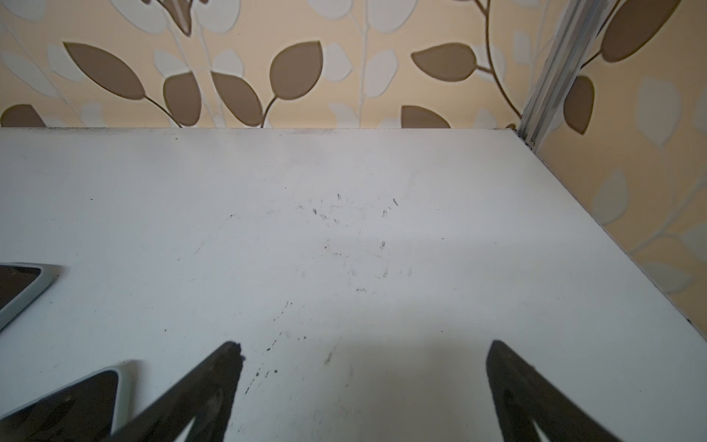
In this picture, how far from the camera is point (333, 299)? (Unit: centimetres) Number only. Answer: 21.5
Any idea how far point (335, 291) is from point (124, 377)? (Unit: centimetres) Number only. Answer: 15.4
More than 60 cm between the camera and point (287, 164)? Answer: No
Point (353, 49) is further than point (124, 377) by how much? (Unit: centimetres) Number only. Answer: 23.7
Is point (467, 132) less than 29 cm out from the lens? Answer: No
